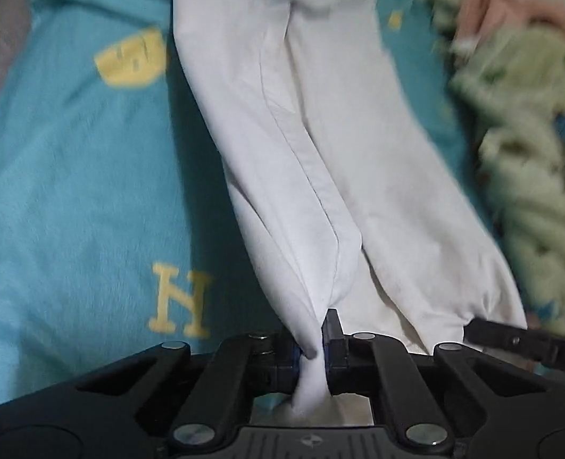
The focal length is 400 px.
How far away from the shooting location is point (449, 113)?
0.61 m

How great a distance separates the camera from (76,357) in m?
0.21

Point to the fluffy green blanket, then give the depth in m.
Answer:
[548, 151], 0.492 m

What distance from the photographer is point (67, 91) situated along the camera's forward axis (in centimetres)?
25.3

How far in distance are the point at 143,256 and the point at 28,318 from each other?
0.291ft

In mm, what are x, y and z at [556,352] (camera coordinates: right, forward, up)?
(170, 198, -79)

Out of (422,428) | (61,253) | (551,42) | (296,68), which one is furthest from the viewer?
(551,42)

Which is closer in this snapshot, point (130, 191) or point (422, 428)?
point (422, 428)

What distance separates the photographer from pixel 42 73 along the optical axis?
270 mm

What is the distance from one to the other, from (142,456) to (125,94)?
0.29 m

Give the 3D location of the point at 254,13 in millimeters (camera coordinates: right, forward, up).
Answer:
(-32, 365, 220)

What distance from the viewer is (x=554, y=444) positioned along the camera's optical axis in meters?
0.05

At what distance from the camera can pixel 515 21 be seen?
0.61 m

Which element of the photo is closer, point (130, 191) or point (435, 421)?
point (435, 421)

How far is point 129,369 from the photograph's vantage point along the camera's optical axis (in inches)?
3.38

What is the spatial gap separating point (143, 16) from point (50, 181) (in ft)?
0.61

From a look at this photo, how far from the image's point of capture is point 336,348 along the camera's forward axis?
0.11 metres

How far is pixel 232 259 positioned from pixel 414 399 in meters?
0.22

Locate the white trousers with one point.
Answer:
(287,109)
